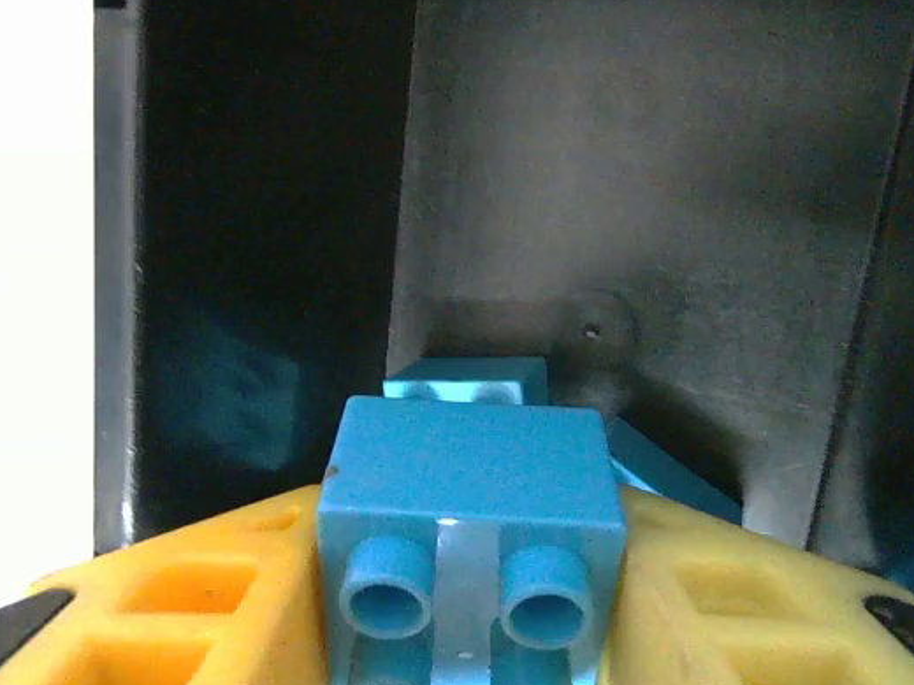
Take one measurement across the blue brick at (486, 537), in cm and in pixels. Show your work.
True size ≈ 3.2 cm
Edge pixels: (319, 537), (626, 537)
Apparent size = 626 − 319 = 307 px
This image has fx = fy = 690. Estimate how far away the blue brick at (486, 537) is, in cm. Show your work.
Depth = focal length × true size ÷ apparent size = 690 × 3.2 ÷ 307 = 7.2 cm
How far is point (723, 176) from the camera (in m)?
0.13
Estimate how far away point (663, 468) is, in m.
0.14
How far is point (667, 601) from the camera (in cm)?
6.3
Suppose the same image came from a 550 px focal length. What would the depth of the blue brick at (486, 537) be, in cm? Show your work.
Depth = focal length × true size ÷ apparent size = 550 × 3.2 ÷ 307 = 5.7 cm
